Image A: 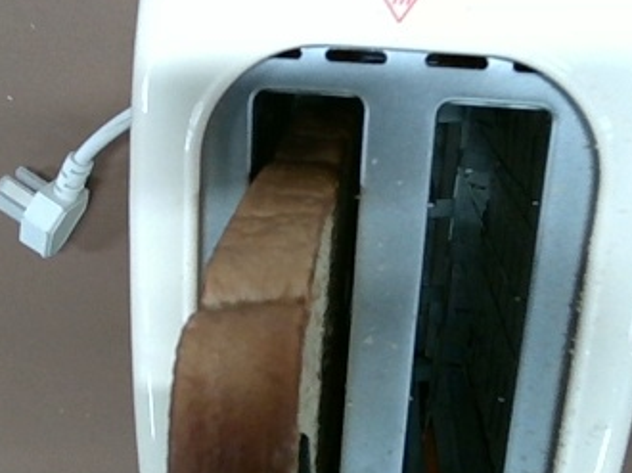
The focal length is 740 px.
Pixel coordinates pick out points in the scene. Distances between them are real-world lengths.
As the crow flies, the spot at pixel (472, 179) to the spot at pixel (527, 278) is 1.7 inches.
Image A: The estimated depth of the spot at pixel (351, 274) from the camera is 7.3 inches.
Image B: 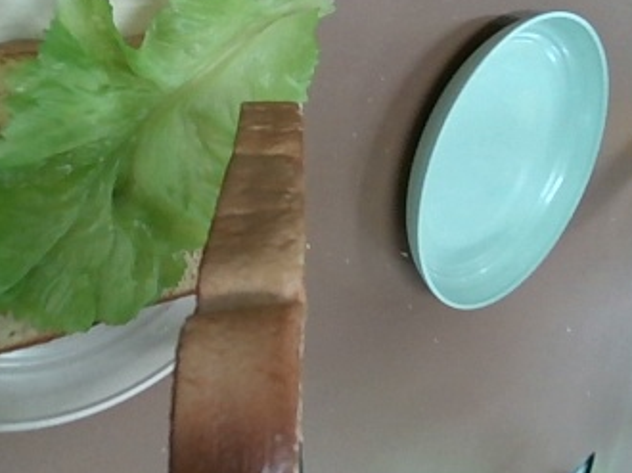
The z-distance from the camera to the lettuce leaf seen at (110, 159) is 10.3 inches.
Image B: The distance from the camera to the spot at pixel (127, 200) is 10.8 inches.
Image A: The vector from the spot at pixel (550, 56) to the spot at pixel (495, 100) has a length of 0.6 inches.
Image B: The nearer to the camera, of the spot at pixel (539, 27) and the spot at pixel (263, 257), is the spot at pixel (263, 257).
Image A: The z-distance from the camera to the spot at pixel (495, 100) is 6.4 inches.
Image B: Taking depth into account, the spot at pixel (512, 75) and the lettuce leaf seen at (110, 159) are 11.8 inches apart.
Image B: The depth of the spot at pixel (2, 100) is 9.7 inches.
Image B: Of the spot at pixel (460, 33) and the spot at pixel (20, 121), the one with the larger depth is the spot at pixel (460, 33).
